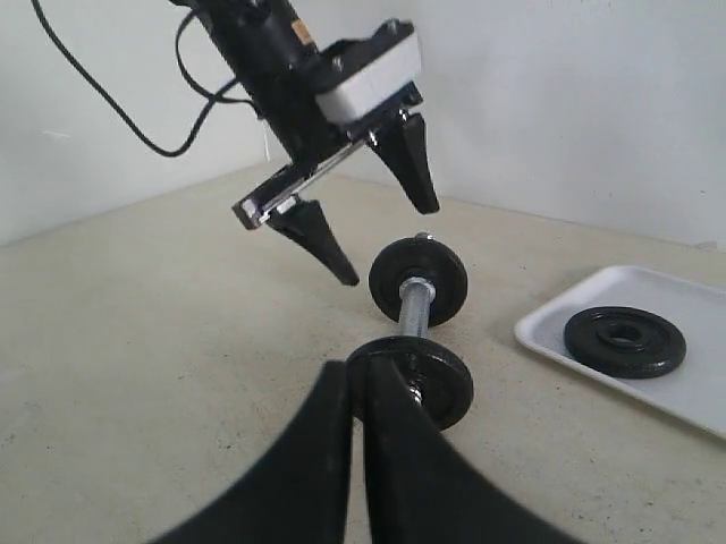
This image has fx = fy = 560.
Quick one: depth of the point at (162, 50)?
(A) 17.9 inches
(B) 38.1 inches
B
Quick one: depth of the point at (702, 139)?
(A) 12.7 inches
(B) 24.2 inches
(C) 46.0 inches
B
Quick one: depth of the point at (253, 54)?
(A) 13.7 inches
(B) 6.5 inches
A
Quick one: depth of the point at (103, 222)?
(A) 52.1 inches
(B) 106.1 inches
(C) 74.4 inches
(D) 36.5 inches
D
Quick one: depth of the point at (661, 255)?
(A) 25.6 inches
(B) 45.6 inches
A
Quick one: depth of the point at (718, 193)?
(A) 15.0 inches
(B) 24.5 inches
B
